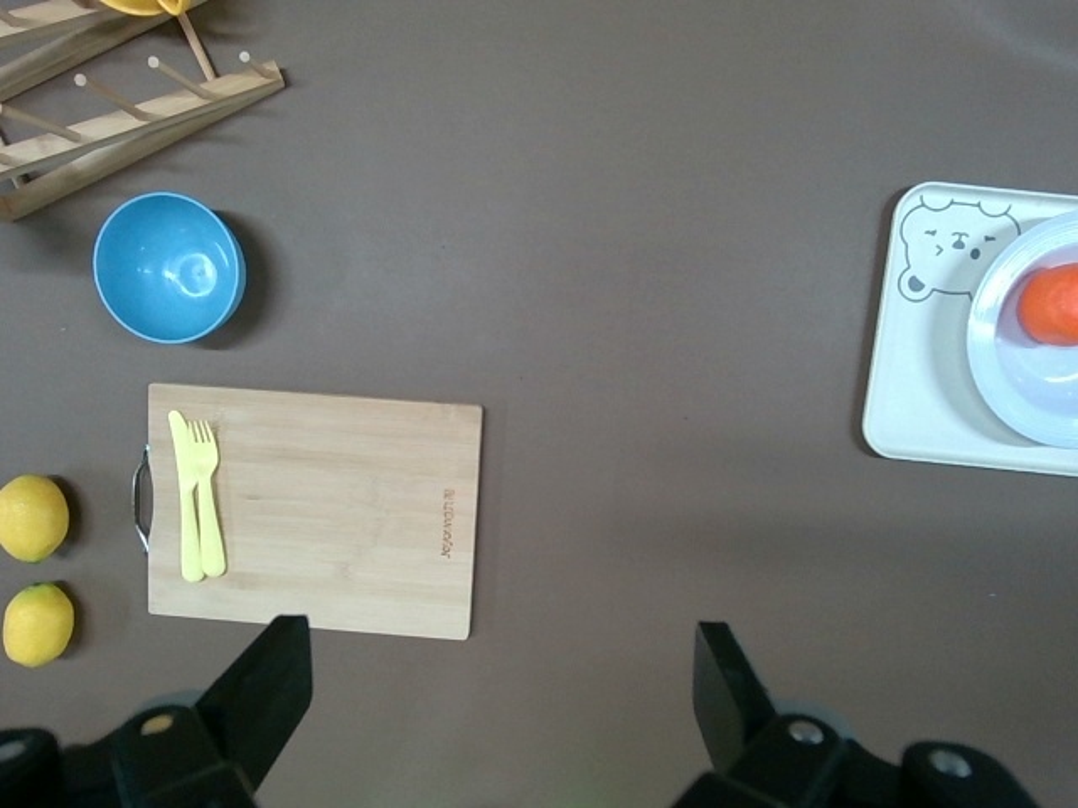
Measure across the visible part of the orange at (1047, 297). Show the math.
Actual span ≈ 6.9 cm
Edges: (1047, 270), (1047, 344)
Span in pixels = 344 - 270 = 74 px
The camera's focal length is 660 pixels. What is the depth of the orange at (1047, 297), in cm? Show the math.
Depth = focal length · actual span / span in pixels = 660 · 6.9 / 74 = 61.5 cm
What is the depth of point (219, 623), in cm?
67.2
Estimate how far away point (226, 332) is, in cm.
64.2
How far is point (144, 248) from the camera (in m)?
0.607
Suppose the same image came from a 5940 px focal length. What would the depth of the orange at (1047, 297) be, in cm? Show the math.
Depth = focal length · actual span / span in pixels = 5940 · 6.9 / 74 = 553.9 cm
